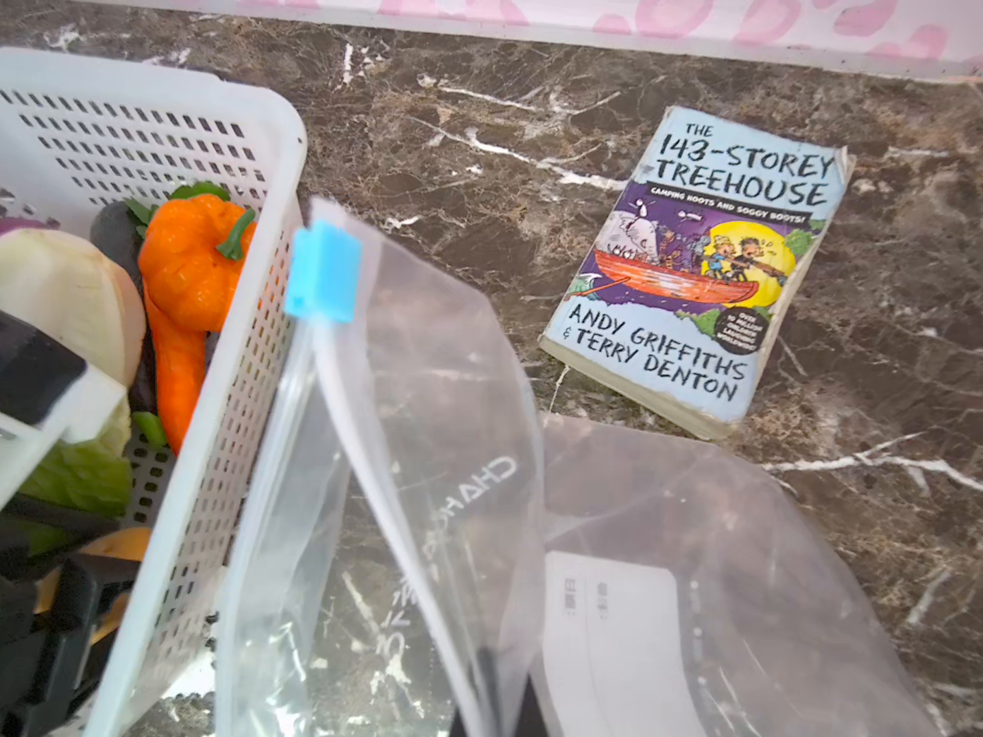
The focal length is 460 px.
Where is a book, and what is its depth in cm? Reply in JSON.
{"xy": [670, 315], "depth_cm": 29.6}
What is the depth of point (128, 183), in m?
0.303
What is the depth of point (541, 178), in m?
0.355
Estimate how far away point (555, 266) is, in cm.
33.7
